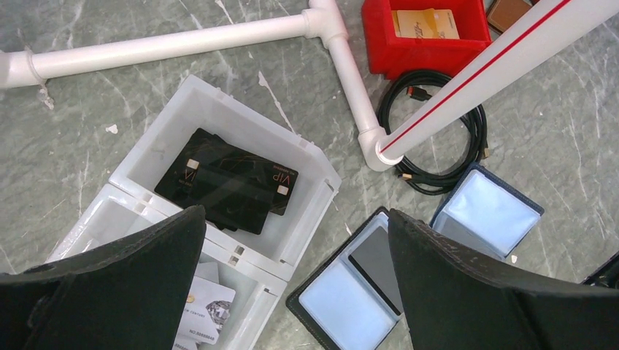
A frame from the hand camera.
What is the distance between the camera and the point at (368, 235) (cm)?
35.4 centimeters
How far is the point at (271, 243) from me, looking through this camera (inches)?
13.6 inches
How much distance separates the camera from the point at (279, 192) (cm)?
34.9 centimeters
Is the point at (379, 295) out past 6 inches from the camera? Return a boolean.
True
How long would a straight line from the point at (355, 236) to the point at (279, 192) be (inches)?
3.9 inches
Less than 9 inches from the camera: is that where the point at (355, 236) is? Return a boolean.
False
